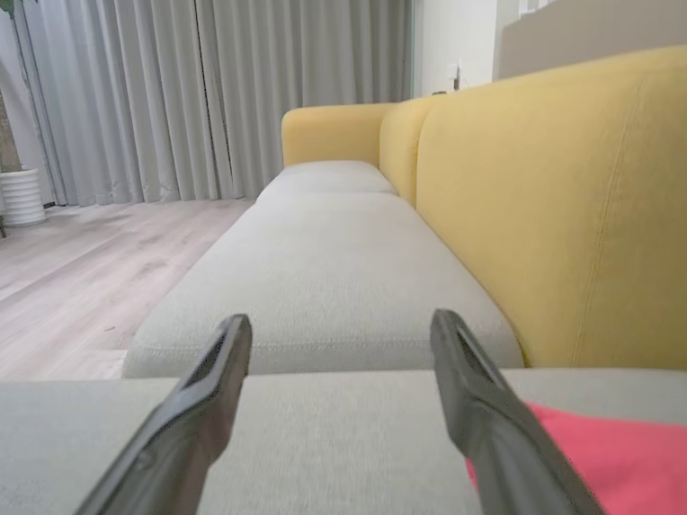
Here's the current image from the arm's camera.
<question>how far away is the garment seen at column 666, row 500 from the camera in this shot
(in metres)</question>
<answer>In camera coordinates, the garment seen at column 666, row 500 has a depth of 0.20m.</answer>
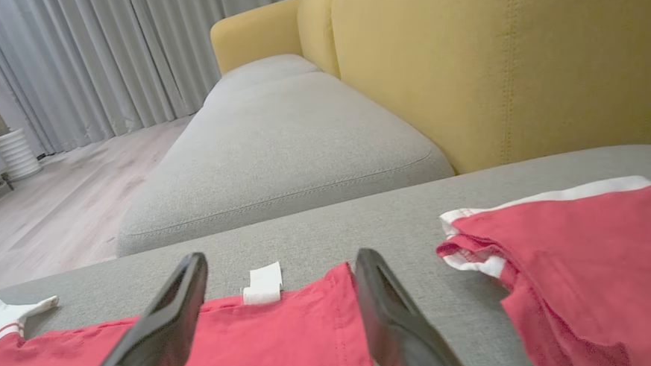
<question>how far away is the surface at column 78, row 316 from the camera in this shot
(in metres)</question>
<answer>In camera coordinates, the surface at column 78, row 316 has a depth of 0.28m.</answer>
